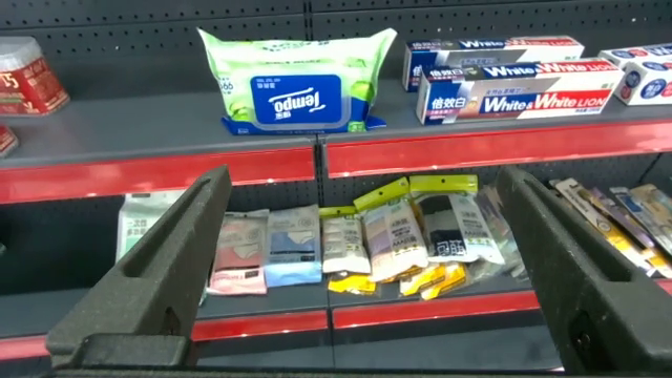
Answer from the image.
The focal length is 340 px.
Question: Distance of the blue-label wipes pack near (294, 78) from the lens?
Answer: 0.37 m

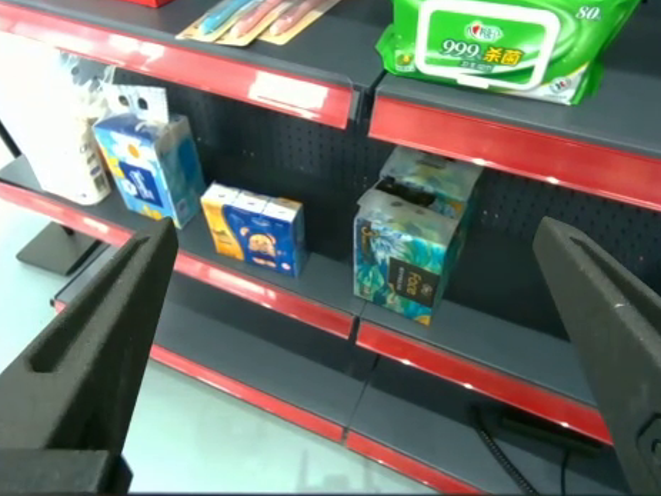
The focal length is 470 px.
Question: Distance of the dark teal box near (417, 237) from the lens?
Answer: 0.60 m

